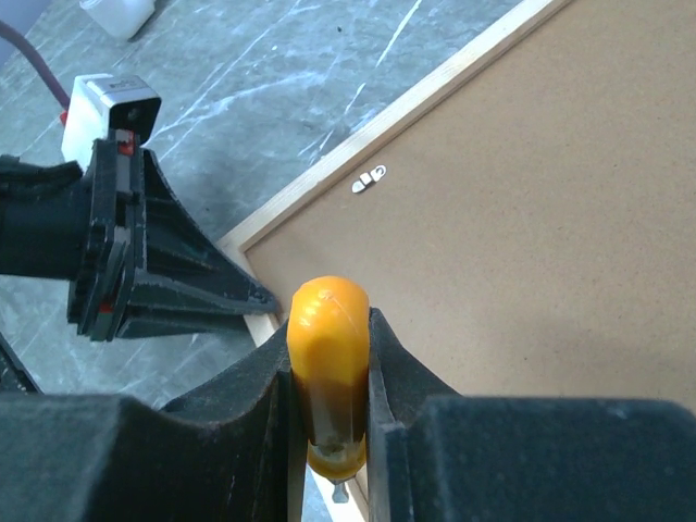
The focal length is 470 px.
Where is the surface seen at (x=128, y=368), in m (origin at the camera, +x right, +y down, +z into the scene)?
(-0.152, 0.074, 0.329)

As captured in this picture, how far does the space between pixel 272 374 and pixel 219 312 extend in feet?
0.60

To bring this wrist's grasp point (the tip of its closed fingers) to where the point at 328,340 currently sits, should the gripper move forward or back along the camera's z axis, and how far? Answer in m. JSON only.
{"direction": "back", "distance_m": 0.063}

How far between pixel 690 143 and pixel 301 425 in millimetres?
229

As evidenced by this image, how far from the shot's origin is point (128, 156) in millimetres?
257

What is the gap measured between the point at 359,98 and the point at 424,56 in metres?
0.05

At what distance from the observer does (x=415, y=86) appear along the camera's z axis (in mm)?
297

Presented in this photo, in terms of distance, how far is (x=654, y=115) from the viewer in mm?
230

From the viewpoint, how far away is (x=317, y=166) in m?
0.31

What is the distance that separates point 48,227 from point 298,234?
0.13m

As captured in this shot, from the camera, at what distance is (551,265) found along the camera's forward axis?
0.23m

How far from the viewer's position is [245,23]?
0.41 metres

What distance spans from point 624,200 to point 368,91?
0.18 meters

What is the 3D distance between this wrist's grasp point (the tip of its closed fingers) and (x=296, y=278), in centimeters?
14.2

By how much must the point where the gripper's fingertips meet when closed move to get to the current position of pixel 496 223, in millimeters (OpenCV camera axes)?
(80, -38, 95)

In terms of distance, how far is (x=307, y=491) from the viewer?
9.55 inches

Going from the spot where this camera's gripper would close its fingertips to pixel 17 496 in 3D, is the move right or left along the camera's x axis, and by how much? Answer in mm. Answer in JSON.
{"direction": "left", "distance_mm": 18}

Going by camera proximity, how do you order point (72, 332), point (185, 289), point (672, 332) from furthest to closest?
point (72, 332)
point (185, 289)
point (672, 332)

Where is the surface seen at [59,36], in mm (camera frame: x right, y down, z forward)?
(-334, -260, 546)

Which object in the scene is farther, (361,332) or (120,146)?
(120,146)

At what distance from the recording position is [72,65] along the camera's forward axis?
510 mm

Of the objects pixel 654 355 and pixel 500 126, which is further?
pixel 500 126

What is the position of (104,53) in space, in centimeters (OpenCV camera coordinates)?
(-25.2, -21.5, 49.0)

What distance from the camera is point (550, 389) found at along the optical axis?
0.21m

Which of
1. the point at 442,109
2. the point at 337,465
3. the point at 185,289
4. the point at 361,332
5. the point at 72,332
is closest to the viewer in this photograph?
the point at 361,332

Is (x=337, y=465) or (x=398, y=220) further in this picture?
(x=398, y=220)

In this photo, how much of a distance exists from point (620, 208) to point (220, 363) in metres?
0.24
